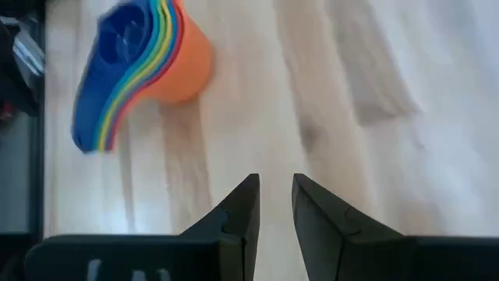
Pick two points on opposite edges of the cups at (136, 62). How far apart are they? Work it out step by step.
Real size: about 11.9 cm
Endpoints: (74, 104), (194, 24)
Size in the image = sqrt((194 - 74)^2 + (104 - 24)^2) = 144 px
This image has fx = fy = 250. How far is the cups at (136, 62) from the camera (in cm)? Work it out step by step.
Depth = focal length * real size / size in the image = 250 * 11.9 / 144 = 20.7 cm
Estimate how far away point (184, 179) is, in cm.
23.6
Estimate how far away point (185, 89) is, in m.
0.233
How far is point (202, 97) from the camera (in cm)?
24.3
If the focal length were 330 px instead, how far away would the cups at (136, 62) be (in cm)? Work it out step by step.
Depth = focal length * real size / size in the image = 330 * 11.9 / 144 = 27.3 cm
